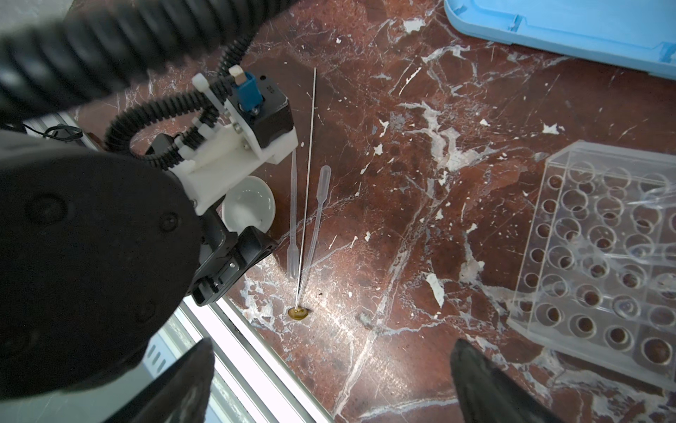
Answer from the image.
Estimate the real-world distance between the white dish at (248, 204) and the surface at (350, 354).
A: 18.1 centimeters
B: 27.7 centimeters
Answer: A: 18.1 centimeters
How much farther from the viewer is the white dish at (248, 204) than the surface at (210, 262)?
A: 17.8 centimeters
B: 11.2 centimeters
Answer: B: 11.2 centimeters
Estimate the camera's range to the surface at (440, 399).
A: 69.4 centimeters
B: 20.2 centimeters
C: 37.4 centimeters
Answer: B: 20.2 centimeters
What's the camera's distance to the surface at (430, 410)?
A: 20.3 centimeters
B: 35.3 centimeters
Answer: A: 20.3 centimeters
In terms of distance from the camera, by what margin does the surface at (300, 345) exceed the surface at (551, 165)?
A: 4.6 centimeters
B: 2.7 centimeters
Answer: A: 4.6 centimeters
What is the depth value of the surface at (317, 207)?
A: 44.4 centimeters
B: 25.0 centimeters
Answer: B: 25.0 centimeters
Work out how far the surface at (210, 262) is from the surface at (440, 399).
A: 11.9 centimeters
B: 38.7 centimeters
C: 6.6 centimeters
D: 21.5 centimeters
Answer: D: 21.5 centimeters
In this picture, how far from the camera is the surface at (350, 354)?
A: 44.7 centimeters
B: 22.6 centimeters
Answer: B: 22.6 centimeters
